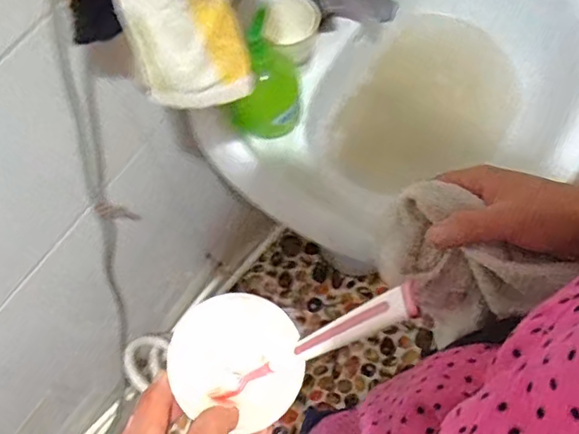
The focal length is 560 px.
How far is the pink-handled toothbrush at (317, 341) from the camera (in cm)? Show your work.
Opposite edges: (211, 398), (414, 297)
Physical size parallel to the image plane ~ 12.0 cm
Apparent size = sqrt((414 - 211)**2 + (398 - 297)**2) = 227 px
Distance = focal length * physical size / apparent size = 560 * 12.0 / 227 = 29.6 cm
